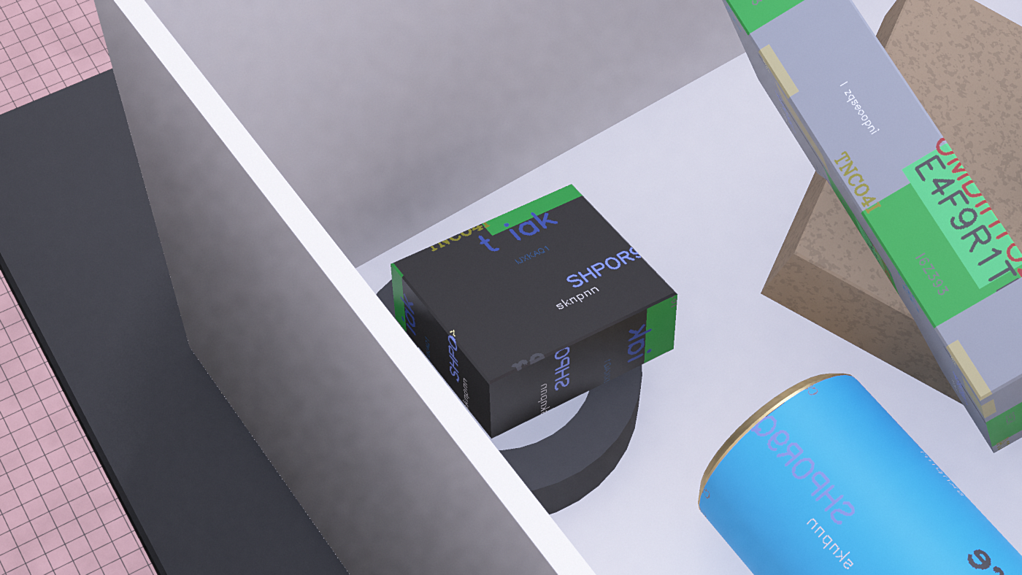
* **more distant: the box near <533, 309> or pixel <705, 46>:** pixel <705, 46>
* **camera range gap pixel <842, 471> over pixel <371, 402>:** 10.2 cm
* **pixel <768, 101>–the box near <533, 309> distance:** 19.6 cm
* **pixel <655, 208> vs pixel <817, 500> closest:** pixel <817, 500>
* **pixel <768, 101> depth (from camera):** 79.5 cm
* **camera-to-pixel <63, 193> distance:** 77.4 cm
